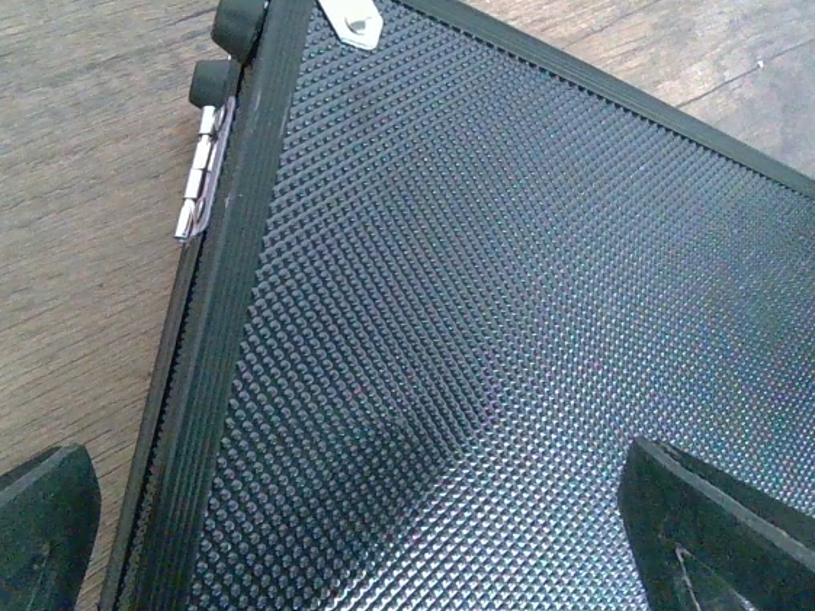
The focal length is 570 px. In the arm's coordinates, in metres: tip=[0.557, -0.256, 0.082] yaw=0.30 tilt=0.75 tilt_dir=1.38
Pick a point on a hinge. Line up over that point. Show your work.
Hinge: at (195, 174)
Where the gripper would land: (352, 475)
Gap right in the picture ≈ -0.026 m
Gap up in the picture ≈ 0.060 m
Picture right, in the arm's axes = (cos(yaw), sin(yaw)) = (cos(0.30), sin(0.30)) = (0.955, 0.296)
Picture up, in the arm's axes = (-sin(yaw), cos(yaw)) = (-0.296, 0.955)
Move = gap right * picture right + gap up * picture up = -0.026 * (0.955, 0.296) + 0.060 * (-0.296, 0.955) = (-0.043, 0.050) m
New position = tip + move = (0.557, -0.256) + (-0.043, 0.050) = (0.514, -0.206) m
Distance to move = sqrt((-0.043)^2 + 0.050^2) = 0.066 m
Lined up before moving (within 0.02 m)? 0.066 >= 0.02, so no
